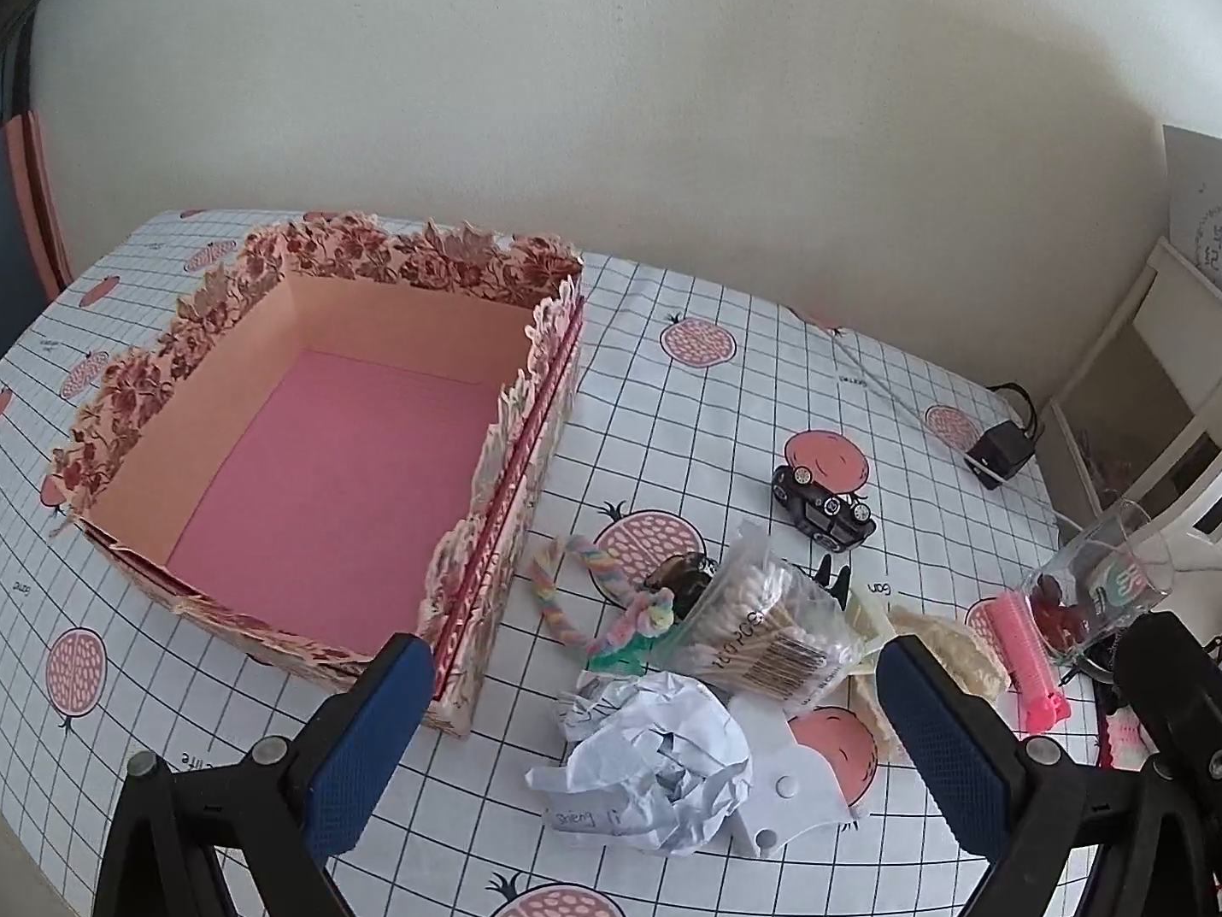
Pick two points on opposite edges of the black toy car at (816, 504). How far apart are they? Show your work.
Real span ≈ 7.1 cm
Opposite edges: (773, 473), (865, 540)
Span in pixels = √((865 - 773)² + (540 - 473)²) = 114 px
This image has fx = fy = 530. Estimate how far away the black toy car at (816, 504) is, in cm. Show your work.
Depth = focal length · real span / span in pixels = 530 · 7.1 / 114 = 33.0 cm
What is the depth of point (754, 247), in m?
0.516
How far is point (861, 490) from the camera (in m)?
0.364
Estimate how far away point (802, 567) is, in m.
0.313
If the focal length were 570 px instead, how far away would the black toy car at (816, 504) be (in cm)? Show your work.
Depth = focal length · real span / span in pixels = 570 · 7.1 / 114 = 35.5 cm
